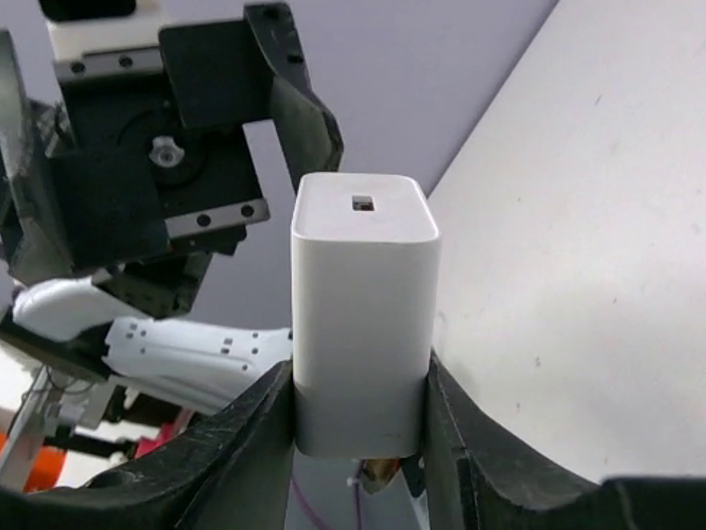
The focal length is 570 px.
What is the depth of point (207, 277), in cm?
80.0
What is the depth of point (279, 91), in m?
0.23
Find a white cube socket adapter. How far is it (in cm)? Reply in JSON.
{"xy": [365, 246], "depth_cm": 11.1}
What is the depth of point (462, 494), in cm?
7.3
